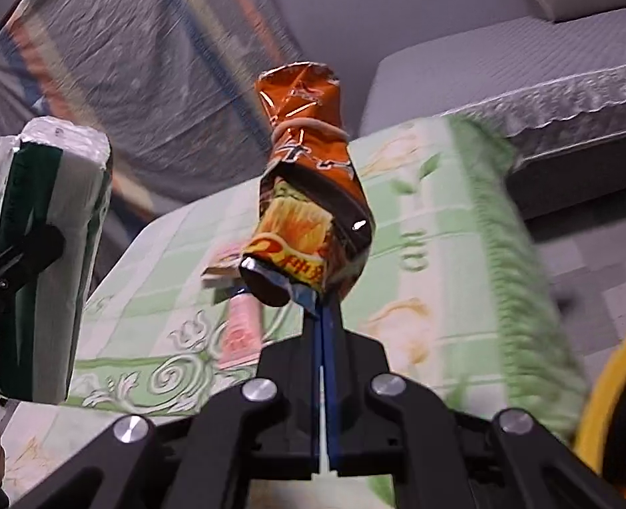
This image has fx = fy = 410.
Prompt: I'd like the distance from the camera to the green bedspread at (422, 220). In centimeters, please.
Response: 43.8cm

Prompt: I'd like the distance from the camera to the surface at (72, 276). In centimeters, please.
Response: 18.1cm

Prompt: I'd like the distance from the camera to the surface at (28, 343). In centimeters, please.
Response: 18.2cm

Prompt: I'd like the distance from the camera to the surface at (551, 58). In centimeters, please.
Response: 96.0cm

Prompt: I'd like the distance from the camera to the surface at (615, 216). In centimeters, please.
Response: 97.1cm

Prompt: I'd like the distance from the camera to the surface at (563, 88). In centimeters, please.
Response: 82.0cm

